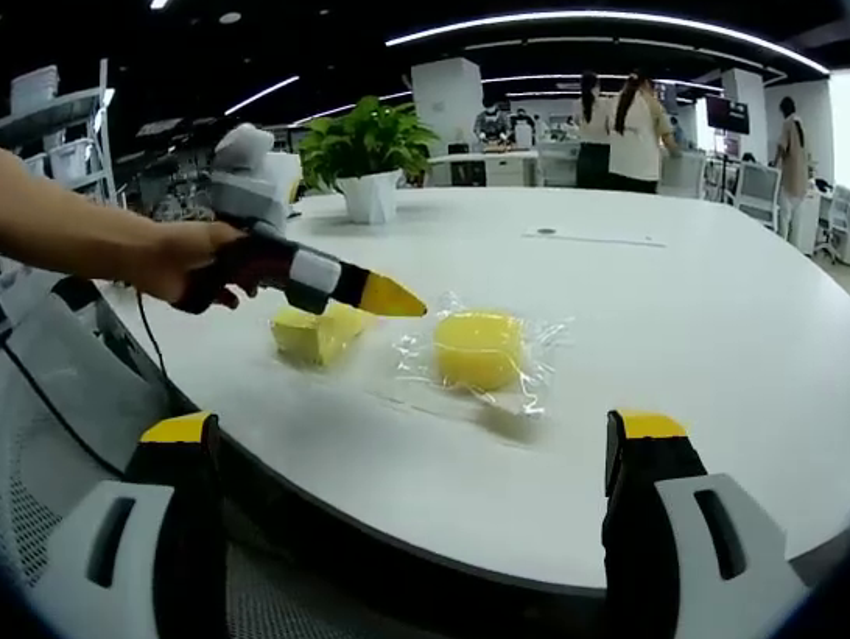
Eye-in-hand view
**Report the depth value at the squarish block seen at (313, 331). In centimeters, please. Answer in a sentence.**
The squarish block seen at (313, 331) appears at a camera distance of 30.0 centimeters.

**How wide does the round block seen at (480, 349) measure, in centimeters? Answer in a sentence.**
In reality, the round block seen at (480, 349) is 7.1 centimeters wide.

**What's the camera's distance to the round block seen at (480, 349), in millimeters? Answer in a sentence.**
The round block seen at (480, 349) lies at roughly 245 millimeters from the camera.

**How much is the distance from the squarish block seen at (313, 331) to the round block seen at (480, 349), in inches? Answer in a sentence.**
The squarish block seen at (313, 331) and the round block seen at (480, 349) sit about 6.2 inches from each other.

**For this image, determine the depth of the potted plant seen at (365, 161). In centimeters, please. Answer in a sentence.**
The camera sees the potted plant seen at (365, 161) at a depth of 76.9 centimeters.

